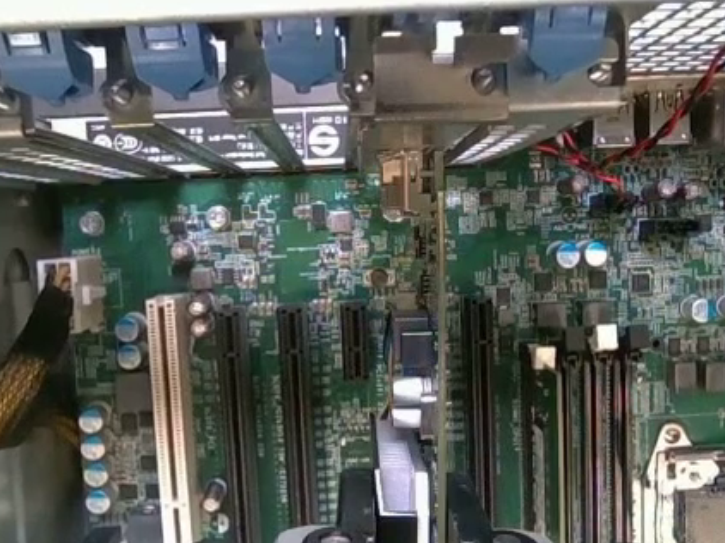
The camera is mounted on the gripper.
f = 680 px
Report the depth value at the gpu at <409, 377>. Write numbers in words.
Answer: fifteen centimetres
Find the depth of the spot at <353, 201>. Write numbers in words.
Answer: twenty-three centimetres
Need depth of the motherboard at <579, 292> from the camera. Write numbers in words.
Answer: twenty-three centimetres
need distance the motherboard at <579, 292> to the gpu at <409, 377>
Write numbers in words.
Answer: ten centimetres
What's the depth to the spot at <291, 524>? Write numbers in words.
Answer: twenty-three centimetres
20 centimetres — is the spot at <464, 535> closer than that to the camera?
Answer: yes
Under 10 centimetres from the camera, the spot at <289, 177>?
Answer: no
